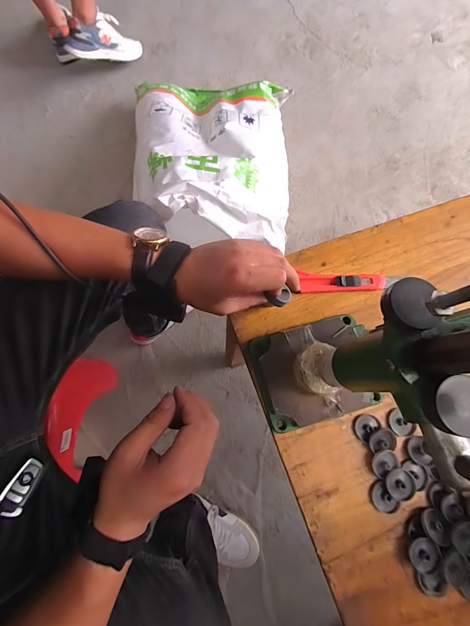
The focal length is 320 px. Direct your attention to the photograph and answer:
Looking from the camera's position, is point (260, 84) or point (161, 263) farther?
point (260, 84)

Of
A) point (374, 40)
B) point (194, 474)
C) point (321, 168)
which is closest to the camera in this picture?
point (194, 474)

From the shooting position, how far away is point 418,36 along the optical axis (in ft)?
4.122

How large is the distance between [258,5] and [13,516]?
1.797 meters

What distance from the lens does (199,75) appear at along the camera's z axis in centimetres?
114.6

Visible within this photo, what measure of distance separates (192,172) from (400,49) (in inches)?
45.37

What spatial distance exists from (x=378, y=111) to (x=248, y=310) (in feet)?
3.747

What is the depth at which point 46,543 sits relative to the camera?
0.421 m

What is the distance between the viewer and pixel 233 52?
1193mm

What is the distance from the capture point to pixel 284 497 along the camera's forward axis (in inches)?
34.26

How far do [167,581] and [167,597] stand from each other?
0.018 meters

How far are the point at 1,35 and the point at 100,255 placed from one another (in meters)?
1.517

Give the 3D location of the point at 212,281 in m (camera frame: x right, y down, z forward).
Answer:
(-0.025, -0.036, 0.344)

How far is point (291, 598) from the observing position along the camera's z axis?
80.3 centimetres

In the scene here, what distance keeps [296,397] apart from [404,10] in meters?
1.745

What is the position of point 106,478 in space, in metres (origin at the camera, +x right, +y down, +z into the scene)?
(-0.117, 0.148, 0.293)

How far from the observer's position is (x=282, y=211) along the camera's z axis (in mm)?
864

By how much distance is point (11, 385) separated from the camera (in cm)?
45.3

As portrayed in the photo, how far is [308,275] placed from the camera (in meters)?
0.449

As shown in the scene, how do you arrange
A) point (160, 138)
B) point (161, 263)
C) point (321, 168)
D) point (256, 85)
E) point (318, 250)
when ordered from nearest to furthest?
point (161, 263) → point (318, 250) → point (160, 138) → point (256, 85) → point (321, 168)

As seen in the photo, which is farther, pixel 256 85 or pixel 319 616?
pixel 256 85

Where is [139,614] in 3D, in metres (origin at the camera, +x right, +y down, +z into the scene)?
(-0.106, 0.332, 0.372)

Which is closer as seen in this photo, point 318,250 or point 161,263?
point 161,263
